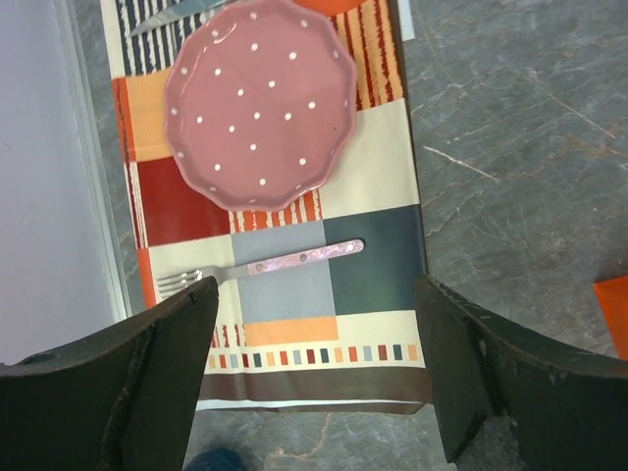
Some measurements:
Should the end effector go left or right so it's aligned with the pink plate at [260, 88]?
left
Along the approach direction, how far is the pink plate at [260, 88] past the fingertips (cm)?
26.1
